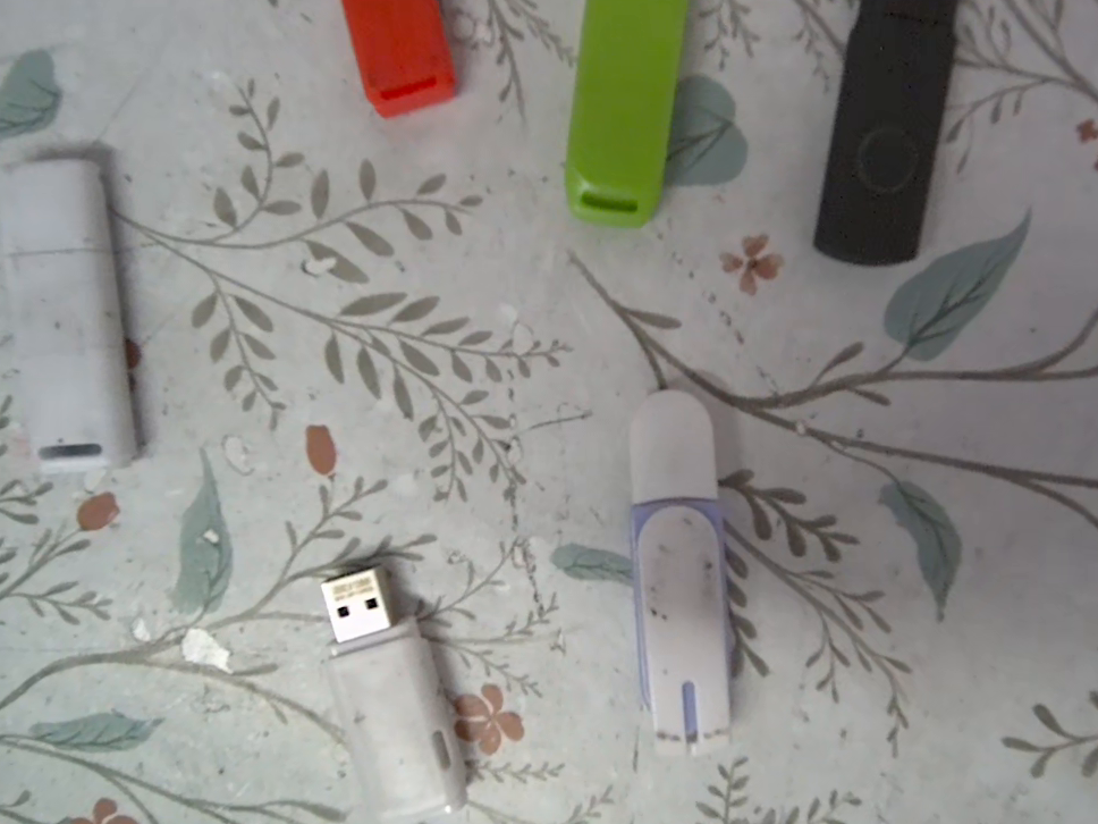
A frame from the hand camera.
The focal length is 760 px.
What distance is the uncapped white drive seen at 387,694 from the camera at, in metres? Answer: 0.153 m
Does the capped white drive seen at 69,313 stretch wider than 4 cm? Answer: nope
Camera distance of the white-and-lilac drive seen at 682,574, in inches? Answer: 5.8 in
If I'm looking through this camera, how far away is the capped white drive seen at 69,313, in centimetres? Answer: 15.3 cm
